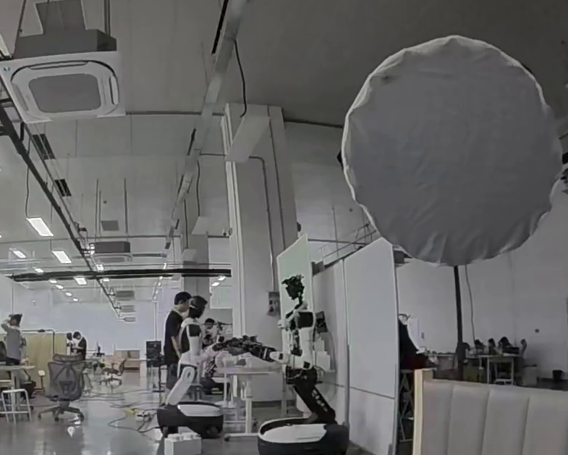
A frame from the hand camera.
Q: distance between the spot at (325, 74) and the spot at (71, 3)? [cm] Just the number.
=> 390.2
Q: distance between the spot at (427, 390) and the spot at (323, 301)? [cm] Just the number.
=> 325.5
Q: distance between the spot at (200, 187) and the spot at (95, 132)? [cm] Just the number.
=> 225.8
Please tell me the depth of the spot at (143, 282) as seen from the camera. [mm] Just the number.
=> 7426
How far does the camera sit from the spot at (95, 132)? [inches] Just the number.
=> 282.5
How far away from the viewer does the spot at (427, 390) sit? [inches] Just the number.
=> 55.3
